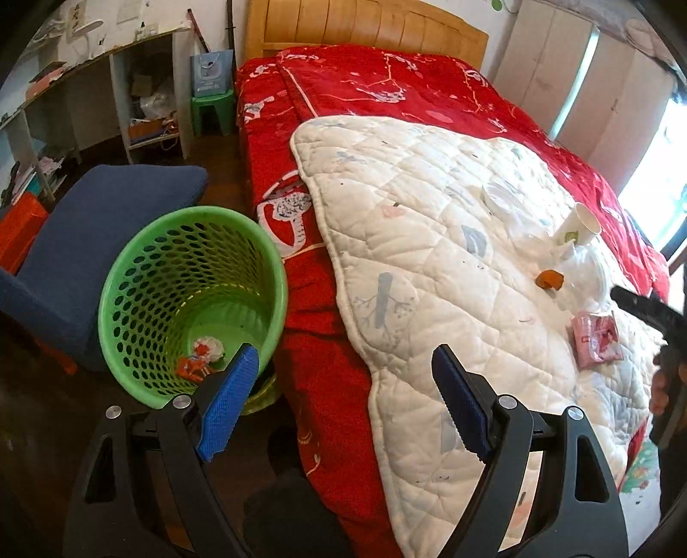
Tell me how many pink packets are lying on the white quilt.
There is one pink packet on the white quilt.
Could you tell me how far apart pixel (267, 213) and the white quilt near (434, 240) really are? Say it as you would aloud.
Two hundred fifty-seven millimetres.
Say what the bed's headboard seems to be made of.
Light brown wood
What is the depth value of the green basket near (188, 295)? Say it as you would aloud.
Four hundred fifty millimetres.
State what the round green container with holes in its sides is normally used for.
It is normally used for holding things such as laundry or rubbish.
